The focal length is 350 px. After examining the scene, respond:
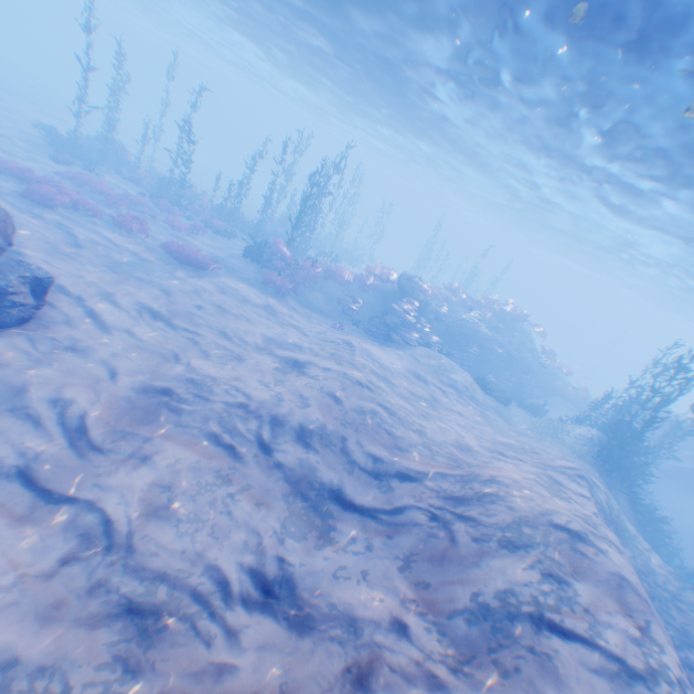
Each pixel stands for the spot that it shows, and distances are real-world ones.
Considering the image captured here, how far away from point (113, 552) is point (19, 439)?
2754 mm

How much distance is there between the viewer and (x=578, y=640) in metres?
4.49

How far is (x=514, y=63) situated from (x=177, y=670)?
18.6 meters

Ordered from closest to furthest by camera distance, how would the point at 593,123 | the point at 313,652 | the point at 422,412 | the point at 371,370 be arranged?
the point at 313,652 → the point at 422,412 → the point at 371,370 → the point at 593,123

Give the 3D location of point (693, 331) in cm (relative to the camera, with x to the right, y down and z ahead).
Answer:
(5982, -264, 6062)

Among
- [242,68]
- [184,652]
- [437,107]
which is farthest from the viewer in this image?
[242,68]

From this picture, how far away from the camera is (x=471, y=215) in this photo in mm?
69764

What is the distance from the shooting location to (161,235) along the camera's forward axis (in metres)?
17.9

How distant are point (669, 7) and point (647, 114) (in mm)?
4857

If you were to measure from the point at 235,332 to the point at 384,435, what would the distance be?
6.59 m

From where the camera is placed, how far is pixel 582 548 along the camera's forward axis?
575 cm

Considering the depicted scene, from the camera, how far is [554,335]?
253 feet

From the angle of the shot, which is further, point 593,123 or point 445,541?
point 593,123

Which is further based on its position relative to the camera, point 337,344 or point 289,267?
point 289,267

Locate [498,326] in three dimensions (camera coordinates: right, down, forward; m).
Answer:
(10.80, -1.49, 25.14)

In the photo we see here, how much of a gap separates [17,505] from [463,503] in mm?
7422

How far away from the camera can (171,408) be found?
793 cm

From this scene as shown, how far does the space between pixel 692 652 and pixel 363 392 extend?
9.05 m

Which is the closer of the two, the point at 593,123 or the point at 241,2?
the point at 593,123

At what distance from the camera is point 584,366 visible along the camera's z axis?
5333cm

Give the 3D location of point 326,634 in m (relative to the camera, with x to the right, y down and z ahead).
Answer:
(-0.28, 3.92, 4.82)

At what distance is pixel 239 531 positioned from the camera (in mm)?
6042

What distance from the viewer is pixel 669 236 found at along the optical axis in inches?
861
